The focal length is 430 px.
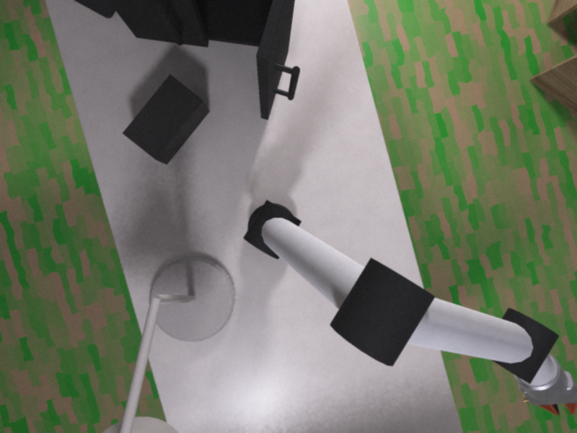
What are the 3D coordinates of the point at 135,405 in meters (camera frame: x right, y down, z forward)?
(-0.162, 0.199, 0.459)

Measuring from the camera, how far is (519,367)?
0.55 m

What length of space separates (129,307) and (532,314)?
136.5cm

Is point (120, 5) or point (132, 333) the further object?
point (132, 333)

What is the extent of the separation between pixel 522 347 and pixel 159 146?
603 mm

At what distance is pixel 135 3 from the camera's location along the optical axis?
652 millimetres

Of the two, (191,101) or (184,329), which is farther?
(184,329)

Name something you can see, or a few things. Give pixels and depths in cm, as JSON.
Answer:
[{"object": "box", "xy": [166, 120], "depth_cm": 72.3}]

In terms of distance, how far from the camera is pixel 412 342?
412mm

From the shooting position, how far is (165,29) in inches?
29.01

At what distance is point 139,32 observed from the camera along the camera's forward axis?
2.507 feet

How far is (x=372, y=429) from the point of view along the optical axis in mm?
831

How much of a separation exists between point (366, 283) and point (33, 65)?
1.46 meters

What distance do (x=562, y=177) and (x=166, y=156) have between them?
1363 millimetres

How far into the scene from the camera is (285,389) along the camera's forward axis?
0.82m

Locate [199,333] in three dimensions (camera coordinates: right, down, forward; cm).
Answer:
(-16.3, 21.3, 79.4)

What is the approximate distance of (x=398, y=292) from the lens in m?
0.37

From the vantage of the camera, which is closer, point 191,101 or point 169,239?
point 191,101
